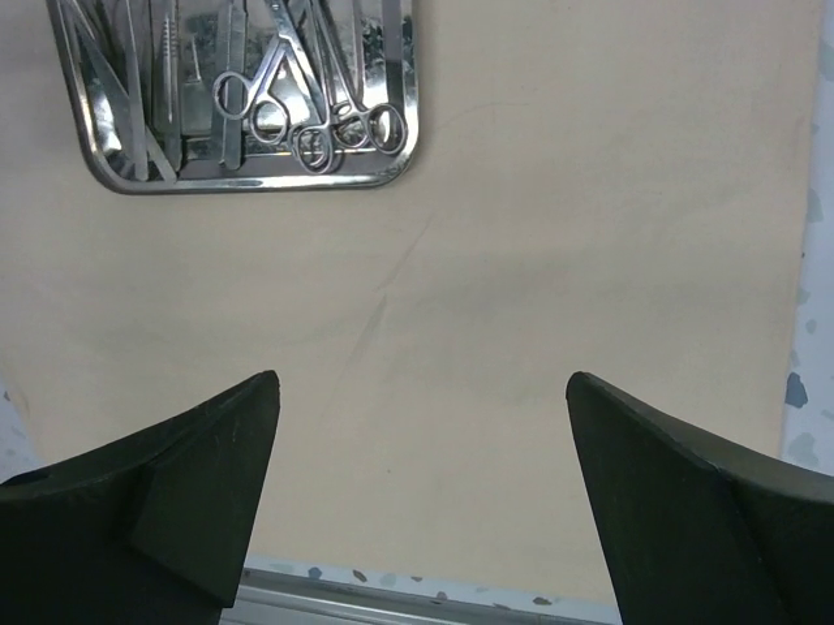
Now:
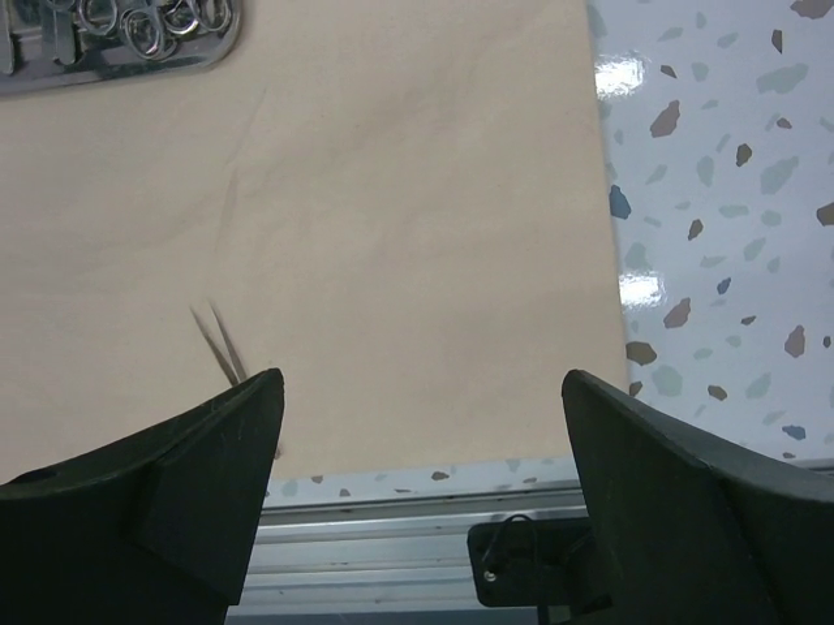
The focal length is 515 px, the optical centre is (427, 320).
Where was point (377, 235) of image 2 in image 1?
[529, 377]
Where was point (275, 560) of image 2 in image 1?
out of view
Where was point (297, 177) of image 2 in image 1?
[452, 308]
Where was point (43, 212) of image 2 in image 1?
[188, 298]
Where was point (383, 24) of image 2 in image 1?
[574, 170]
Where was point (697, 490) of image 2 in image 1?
on the gripper
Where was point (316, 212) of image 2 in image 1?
[466, 345]
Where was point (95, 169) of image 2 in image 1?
[244, 267]
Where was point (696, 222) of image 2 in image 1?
out of view
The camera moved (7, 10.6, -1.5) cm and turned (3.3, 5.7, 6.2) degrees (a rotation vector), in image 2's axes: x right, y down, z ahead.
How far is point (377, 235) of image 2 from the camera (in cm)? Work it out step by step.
Same point in image 1: (529, 377)
Lens distortion: small
Without the rotation = (529, 377) rotated by (-3.3, -5.7, -6.2) degrees = (484, 398)
Shift in y = 398 - 235 = 163 px
Pixels from centre = 398 - 320 = 78 px
Depth = (focal length * move down - pixels from centre * move ahead) / shift = (515 * 10.6 - 78 * (-1.5)) / 163 = (5459 - (-117)) / 163 = 5576 / 163 = 34.2 cm
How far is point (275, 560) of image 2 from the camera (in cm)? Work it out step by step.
Same point in image 1: out of view, so can't triangulate
Depth by eye ~ 43.1 cm
